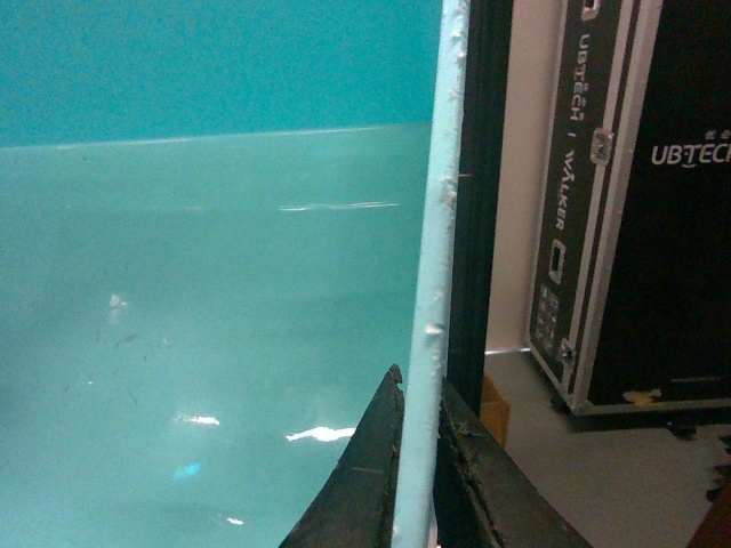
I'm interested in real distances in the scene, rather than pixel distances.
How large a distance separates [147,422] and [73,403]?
34 millimetres

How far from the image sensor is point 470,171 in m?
0.637

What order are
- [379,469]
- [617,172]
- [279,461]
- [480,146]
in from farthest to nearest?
[617,172] > [480,146] > [279,461] > [379,469]

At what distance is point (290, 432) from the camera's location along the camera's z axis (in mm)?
162

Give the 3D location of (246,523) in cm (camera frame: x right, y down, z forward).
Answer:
(-4.3, 8.3, 15.8)

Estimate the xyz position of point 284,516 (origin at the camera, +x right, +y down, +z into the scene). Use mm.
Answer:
(-30, 80, 157)

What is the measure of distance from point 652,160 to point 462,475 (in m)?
1.368

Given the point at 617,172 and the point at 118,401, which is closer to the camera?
the point at 118,401

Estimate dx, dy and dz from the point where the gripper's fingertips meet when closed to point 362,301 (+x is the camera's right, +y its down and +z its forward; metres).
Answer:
(-0.013, -0.016, 0.071)

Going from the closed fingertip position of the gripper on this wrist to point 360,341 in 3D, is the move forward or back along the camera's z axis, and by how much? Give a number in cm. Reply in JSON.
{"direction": "forward", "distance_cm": 6.7}

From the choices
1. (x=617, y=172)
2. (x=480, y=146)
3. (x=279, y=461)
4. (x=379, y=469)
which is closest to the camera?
(x=379, y=469)

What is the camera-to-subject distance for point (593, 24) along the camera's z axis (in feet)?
4.079

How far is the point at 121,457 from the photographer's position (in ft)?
0.550

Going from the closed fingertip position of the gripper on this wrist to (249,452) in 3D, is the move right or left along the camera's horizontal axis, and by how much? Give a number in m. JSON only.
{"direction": "left", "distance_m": 0.052}

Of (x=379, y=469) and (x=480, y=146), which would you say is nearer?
(x=379, y=469)

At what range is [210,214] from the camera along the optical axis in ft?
0.605

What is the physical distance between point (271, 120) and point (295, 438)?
125mm

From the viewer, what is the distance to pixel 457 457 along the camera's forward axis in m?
0.075

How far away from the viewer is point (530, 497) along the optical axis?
2.65 inches

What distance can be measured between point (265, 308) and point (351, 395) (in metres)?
0.046

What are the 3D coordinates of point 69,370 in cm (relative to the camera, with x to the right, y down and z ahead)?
(-11.8, 3.4, 17.9)

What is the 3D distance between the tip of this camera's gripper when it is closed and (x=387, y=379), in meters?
0.010

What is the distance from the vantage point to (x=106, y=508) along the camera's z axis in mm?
163

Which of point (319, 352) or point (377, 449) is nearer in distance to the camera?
point (377, 449)

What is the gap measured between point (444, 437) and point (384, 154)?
0.419 ft

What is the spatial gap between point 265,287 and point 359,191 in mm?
52

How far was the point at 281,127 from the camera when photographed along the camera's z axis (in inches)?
7.35
